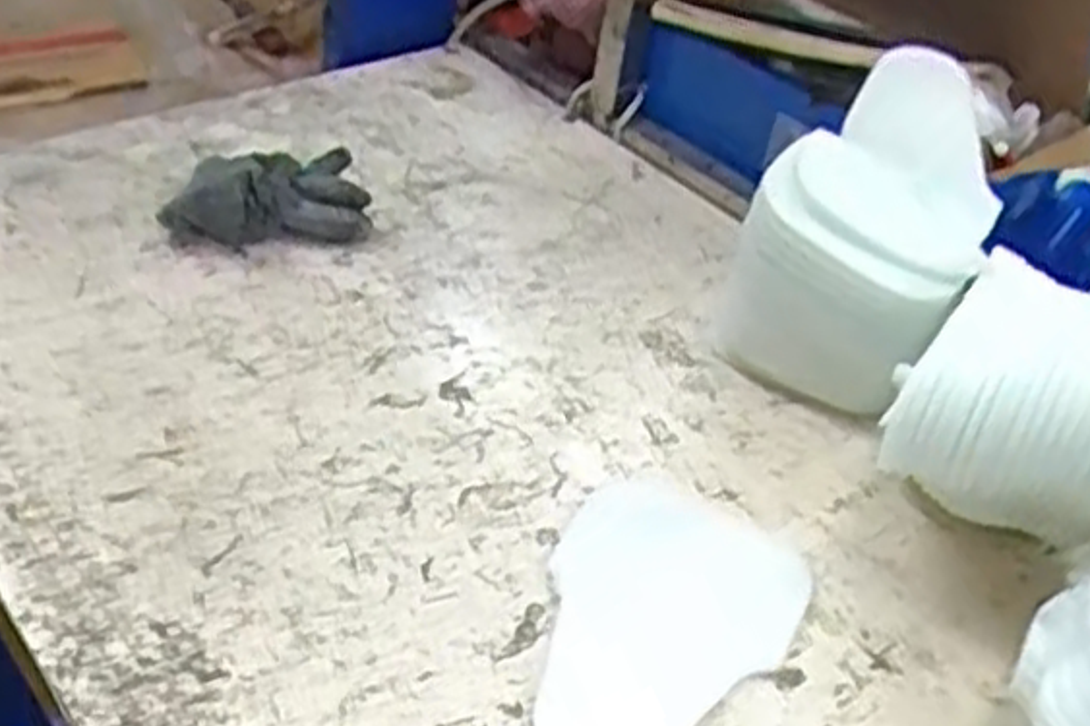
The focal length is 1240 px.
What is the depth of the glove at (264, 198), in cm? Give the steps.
Endpoints: (157, 214), (371, 198)
Real span ~ 13.3 cm
Span in the image = sqrt((371 - 157)**2 + (214 - 198)**2) = 215 px
Depth = focal length * real span / span in the image = 1240 * 13.3 / 215 = 76.7 cm
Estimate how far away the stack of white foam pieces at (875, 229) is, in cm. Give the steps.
Endpoints: (950, 57), (785, 390)
Real span ~ 21.5 cm
Span in the image = sqrt((950 - 785)**2 + (390 - 57)**2) = 372 px
Depth = focal length * real span / span in the image = 1240 * 21.5 / 372 = 71.7 cm
